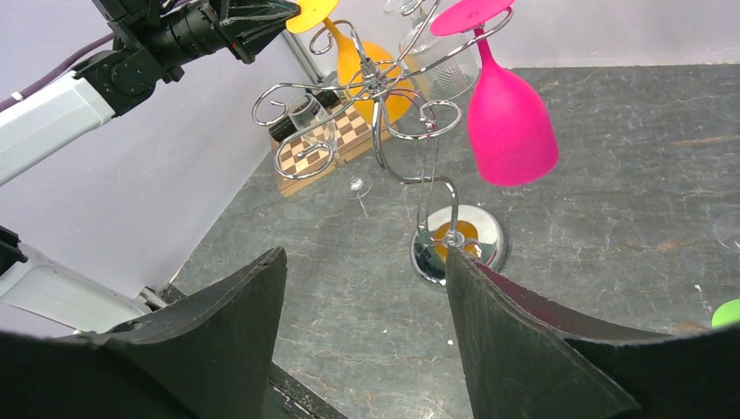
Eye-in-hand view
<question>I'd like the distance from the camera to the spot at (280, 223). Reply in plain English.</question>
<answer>Its depth is about 31.2 inches.</answer>
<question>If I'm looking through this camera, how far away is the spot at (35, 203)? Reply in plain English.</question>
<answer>That's 26.9 inches.</answer>
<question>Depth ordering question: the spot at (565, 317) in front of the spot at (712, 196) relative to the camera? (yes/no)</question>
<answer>Yes.</answer>
